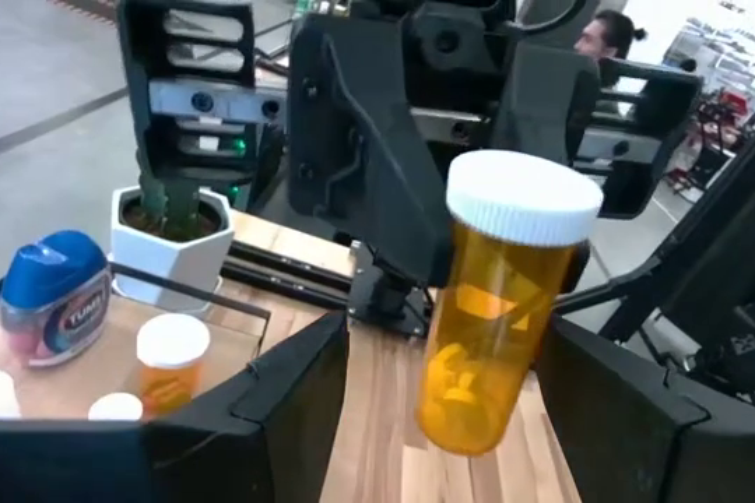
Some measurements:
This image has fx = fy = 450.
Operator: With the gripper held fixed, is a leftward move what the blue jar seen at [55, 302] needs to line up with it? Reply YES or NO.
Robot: NO.
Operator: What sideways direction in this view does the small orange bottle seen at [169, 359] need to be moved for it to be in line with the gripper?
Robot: Right.
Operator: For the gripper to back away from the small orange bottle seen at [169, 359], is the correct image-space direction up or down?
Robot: Up.
